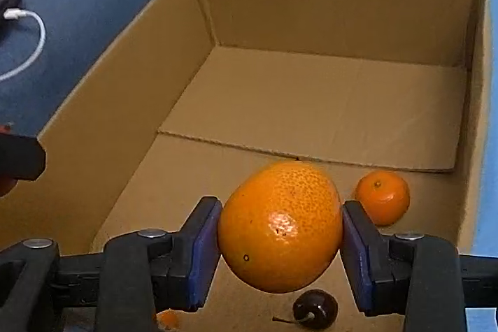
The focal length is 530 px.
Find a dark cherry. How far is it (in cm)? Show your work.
Location: (315, 308)
Edge pixels: (292, 309), (338, 309)
Apparent size = 338 - 292 = 46 px
Actual size ≈ 2.8 cm
Distance = focal length × actual size / apparent size = 530 × 2.8 / 46 = 32.3 cm
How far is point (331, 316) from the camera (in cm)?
29.8
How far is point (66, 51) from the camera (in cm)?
46.7
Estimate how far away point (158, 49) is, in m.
0.467
